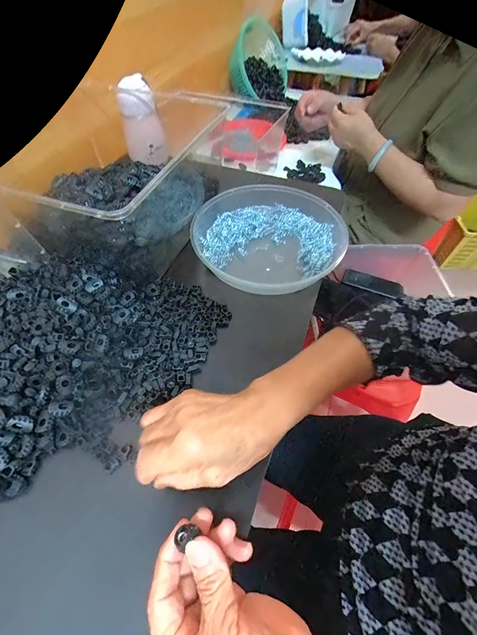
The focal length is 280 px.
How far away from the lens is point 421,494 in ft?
0.878

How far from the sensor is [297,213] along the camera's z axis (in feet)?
1.608

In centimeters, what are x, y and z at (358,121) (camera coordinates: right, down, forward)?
(25.2, -41.2, 58.8)

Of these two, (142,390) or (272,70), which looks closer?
(142,390)

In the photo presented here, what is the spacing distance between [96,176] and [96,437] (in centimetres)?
42.0

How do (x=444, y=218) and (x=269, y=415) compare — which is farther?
(x=444, y=218)

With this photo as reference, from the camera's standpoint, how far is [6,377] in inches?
11.21

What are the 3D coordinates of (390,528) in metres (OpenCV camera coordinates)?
(0.146, 0.203, 0.270)

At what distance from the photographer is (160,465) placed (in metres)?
0.201

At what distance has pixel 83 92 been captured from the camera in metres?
0.514

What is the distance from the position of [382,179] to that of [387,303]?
511 millimetres

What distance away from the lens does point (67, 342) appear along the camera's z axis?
0.982 feet

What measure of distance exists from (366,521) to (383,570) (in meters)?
0.040

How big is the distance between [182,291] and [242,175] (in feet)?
1.165

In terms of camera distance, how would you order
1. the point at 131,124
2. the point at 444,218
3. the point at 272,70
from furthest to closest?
the point at 272,70 > the point at 444,218 > the point at 131,124

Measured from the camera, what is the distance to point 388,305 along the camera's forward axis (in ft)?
0.996

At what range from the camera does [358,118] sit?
1.914 ft

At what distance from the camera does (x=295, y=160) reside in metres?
0.786

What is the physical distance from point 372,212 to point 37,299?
0.807 metres

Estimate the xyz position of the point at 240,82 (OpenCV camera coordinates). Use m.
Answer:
(0.005, -0.789, 0.937)

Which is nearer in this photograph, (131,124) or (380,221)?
(131,124)

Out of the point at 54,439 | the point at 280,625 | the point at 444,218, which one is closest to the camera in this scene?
the point at 280,625

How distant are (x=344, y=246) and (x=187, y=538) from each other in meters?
0.388
